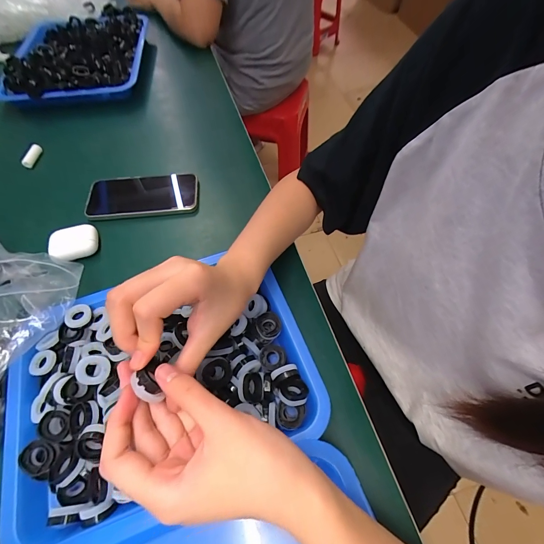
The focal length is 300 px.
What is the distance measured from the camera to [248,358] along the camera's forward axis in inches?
11.66

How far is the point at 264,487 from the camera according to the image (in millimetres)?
172

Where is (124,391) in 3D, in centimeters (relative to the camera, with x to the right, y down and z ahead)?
(-9.3, 7.6, 19.1)

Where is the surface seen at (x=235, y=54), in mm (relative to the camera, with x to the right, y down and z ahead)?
(-105, -627, 872)

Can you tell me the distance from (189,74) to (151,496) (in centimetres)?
76.4

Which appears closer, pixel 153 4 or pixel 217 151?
pixel 217 151

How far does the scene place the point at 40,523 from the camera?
244 millimetres

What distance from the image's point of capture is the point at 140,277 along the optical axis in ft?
0.665

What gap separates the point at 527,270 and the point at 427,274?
0.094 metres

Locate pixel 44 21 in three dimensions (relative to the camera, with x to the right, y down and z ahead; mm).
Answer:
(-577, -636, 768)

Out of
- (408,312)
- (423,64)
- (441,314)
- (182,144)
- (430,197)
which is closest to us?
(423,64)

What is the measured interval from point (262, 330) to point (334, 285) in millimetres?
298

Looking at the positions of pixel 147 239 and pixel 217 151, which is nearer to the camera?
pixel 147 239

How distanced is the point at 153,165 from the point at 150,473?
0.601 m

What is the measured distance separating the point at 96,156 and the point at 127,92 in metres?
0.139

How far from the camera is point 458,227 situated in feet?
0.816

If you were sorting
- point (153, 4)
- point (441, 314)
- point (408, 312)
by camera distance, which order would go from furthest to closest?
point (153, 4), point (408, 312), point (441, 314)

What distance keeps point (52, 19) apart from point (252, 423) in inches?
42.89

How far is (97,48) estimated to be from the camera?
668 millimetres

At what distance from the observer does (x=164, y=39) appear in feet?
2.405

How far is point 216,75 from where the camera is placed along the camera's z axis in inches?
29.12

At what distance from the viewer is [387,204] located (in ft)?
1.058

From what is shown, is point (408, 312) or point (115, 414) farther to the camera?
point (408, 312)
